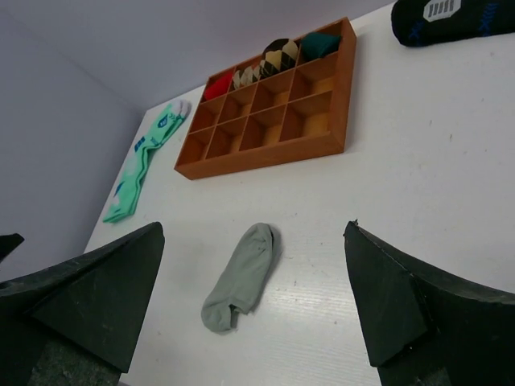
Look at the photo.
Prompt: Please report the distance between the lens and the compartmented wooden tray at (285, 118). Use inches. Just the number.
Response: 20.4

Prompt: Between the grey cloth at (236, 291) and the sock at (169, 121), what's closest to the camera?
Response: grey cloth

